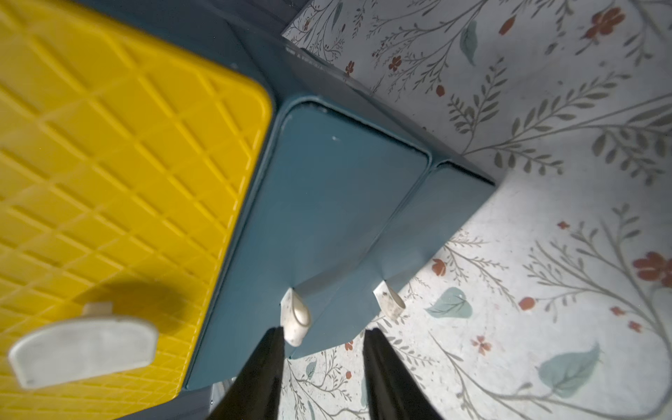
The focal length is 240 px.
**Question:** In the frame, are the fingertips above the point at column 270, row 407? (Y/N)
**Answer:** Y.

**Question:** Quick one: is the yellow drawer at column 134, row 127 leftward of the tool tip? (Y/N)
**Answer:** Y.

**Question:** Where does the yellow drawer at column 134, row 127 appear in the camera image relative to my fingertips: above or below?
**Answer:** Above.

